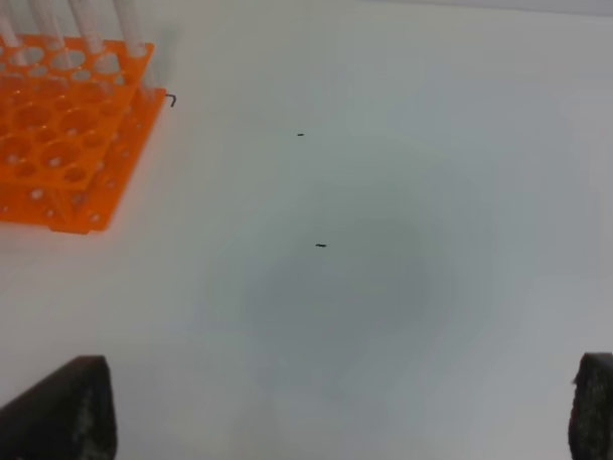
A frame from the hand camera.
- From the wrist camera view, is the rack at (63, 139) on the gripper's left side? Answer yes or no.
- Yes.
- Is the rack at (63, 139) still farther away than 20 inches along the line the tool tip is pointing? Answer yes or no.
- No.
